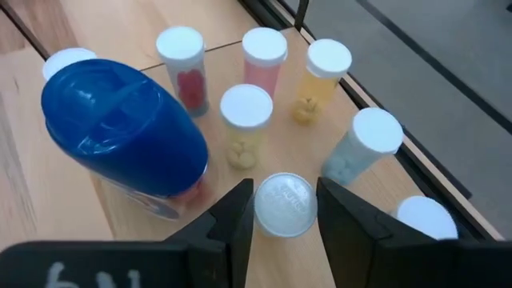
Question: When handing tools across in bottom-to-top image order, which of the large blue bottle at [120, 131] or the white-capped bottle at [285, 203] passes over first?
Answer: The white-capped bottle

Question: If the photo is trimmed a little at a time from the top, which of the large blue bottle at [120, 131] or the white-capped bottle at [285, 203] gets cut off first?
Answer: The large blue bottle

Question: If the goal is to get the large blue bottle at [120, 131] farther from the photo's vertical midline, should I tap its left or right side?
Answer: Right

